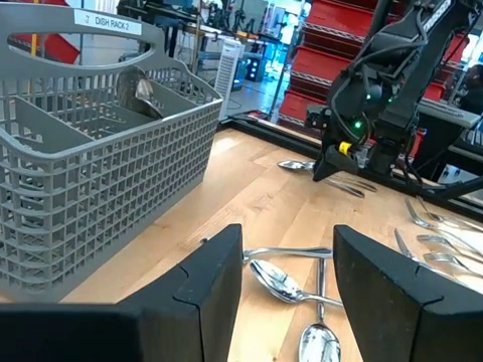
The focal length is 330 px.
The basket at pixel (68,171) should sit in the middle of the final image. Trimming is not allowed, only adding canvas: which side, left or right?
left
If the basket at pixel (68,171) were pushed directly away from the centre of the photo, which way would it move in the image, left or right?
left
